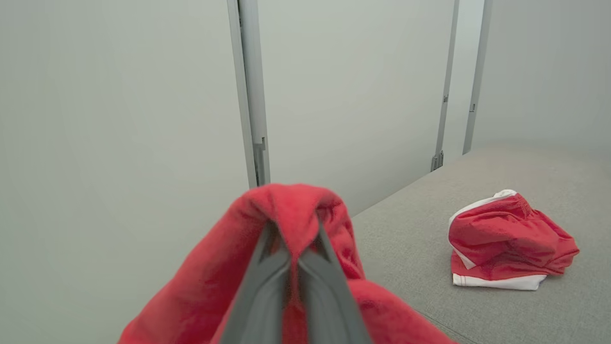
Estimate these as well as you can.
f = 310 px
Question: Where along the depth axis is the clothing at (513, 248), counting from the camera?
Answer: 45.7 cm

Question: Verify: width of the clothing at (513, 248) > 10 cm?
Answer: yes

